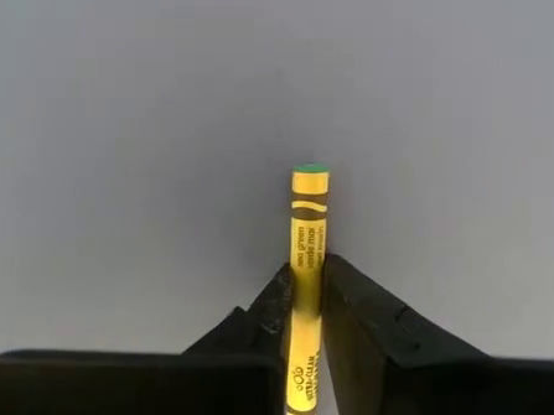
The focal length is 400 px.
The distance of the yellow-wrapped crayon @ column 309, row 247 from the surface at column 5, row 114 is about 7.1 centimeters.
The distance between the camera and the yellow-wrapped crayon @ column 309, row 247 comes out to 9.3 centimeters.
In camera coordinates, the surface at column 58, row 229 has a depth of 8.9 centimeters.
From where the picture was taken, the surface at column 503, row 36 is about 8.6 centimeters away.
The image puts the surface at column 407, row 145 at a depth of 9.1 centimeters.
